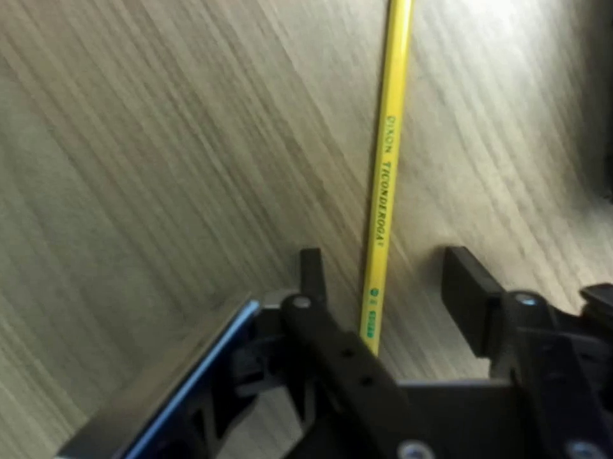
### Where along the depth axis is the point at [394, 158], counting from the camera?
Looks like 6.6in.

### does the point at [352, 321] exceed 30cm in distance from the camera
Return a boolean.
False

